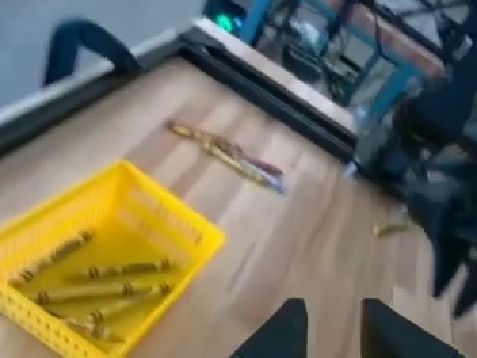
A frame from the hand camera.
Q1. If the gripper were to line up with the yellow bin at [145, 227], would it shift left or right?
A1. left

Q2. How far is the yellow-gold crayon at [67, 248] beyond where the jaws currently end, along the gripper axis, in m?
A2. around 0.225 m

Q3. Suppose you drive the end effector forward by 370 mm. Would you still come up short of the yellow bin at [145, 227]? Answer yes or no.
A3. no

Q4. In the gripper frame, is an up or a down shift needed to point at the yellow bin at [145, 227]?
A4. down

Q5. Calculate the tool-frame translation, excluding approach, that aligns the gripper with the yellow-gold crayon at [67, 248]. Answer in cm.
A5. 19.2 cm to the left, then 6.5 cm down

